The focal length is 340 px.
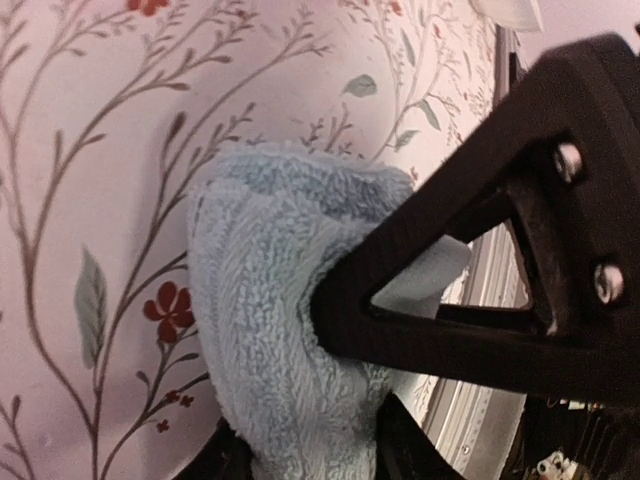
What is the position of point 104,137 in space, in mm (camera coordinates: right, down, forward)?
(-51, -24, 69)

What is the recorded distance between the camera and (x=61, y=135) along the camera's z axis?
0.200ft

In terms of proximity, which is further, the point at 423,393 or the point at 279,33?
the point at 423,393

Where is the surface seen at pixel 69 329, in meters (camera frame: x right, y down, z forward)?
(-0.058, 0.022, 0.063)

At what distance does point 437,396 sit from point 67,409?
0.809ft

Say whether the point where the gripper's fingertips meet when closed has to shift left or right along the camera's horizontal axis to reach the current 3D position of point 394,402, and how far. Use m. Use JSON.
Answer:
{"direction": "right", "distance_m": 0.020}

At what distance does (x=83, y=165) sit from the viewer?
6.6 centimetres

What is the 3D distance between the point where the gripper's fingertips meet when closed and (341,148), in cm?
9.3

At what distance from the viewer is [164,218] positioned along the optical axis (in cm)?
8.1

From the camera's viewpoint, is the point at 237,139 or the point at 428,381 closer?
the point at 237,139

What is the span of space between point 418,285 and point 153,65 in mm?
90

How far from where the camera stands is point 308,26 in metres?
0.114

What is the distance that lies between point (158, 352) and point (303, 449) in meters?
0.045

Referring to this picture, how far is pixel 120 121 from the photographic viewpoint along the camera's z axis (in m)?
0.071

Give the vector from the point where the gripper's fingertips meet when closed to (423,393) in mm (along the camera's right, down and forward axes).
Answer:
(66, 47, 97)

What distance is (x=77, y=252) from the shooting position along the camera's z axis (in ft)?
0.215

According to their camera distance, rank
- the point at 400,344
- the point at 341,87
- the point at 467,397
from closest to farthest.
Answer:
the point at 400,344 → the point at 341,87 → the point at 467,397

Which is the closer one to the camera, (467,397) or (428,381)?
(428,381)

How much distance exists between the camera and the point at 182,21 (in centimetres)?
8.0

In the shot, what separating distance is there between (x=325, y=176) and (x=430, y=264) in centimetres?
3.3

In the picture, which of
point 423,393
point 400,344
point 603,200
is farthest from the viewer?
point 423,393

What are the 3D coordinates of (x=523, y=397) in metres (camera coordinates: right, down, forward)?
(0.410, 0.321, 0.538)

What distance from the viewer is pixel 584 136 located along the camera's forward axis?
0.138 ft

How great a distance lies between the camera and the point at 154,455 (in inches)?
3.00

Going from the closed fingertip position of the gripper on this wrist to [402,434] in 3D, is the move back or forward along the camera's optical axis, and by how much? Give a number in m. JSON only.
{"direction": "back", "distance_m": 0.026}

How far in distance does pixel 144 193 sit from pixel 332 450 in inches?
3.17

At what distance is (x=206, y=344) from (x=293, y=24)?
11.1cm
